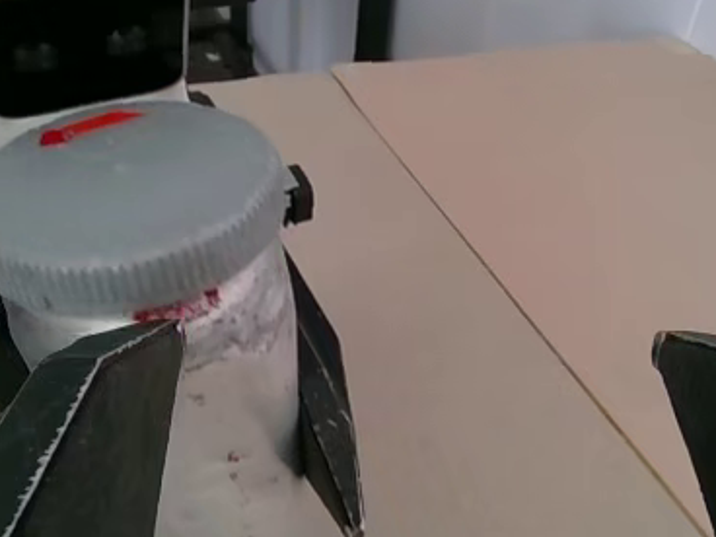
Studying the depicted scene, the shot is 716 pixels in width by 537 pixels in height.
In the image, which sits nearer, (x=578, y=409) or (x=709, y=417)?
(x=709, y=417)

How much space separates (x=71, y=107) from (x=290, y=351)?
0.07 meters

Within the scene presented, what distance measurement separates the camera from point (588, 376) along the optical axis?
15.79 inches

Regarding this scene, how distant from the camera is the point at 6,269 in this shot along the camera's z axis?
0.350ft

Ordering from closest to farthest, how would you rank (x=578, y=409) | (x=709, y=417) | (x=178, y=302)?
(x=709, y=417) → (x=178, y=302) → (x=578, y=409)

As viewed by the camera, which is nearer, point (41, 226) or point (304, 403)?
point (41, 226)

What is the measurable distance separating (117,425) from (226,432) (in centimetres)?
5.2

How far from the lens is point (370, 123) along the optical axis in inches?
24.03

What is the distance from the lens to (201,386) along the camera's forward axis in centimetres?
12.1

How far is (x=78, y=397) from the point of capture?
0.07 meters

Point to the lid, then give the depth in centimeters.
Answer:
(123, 213), 11.2 centimeters

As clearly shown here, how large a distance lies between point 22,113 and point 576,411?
0.998ft

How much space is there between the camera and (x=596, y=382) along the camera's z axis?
15.65 inches

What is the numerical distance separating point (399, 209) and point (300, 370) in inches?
14.47

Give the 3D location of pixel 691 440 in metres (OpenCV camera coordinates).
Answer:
(0.041, 0.021, 0.094)

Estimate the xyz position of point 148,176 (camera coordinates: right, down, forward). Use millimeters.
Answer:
(-33, -15, 123)

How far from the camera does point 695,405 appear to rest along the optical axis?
9.3 cm

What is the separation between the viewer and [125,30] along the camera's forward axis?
0.14m
